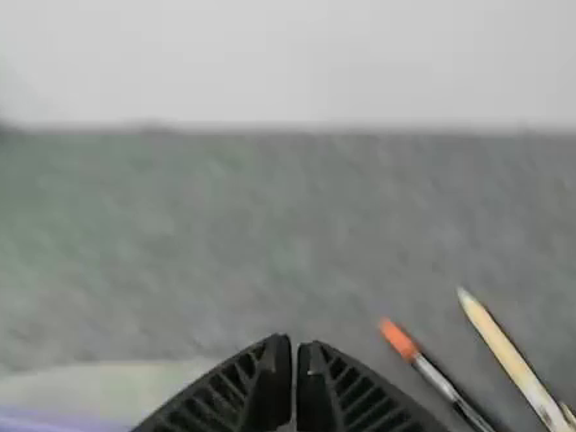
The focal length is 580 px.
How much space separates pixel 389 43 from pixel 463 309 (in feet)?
0.646

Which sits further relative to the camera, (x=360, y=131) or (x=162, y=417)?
(x=360, y=131)

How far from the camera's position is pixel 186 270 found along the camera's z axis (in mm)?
416

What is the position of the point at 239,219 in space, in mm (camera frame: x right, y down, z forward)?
(-36, 3, 439)

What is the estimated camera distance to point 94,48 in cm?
49.8

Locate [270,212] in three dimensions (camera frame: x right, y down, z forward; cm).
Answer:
(-1.3, -0.3, 43.9)

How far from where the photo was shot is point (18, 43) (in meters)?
0.516

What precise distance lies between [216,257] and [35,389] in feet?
0.452

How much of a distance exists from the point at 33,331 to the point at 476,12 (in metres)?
0.364

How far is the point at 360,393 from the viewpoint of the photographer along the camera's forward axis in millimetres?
107

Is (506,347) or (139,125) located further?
(139,125)

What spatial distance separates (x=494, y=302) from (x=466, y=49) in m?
0.180

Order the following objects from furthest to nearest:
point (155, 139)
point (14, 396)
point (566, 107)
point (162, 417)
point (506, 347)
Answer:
1. point (155, 139)
2. point (566, 107)
3. point (14, 396)
4. point (506, 347)
5. point (162, 417)

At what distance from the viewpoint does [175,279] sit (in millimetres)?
412

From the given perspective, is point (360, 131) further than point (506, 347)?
Yes

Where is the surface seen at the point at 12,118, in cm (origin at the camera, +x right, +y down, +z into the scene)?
(-26.1, -9.2, 59.1)

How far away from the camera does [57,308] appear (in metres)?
0.418

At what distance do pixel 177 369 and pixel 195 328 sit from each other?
0.095ft

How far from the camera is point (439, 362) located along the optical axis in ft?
1.064

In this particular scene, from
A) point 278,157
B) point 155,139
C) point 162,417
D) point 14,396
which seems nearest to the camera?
point 162,417

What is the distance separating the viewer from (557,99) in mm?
415

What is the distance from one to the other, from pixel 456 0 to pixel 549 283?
192mm

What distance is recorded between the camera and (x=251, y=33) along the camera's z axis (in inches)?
17.51
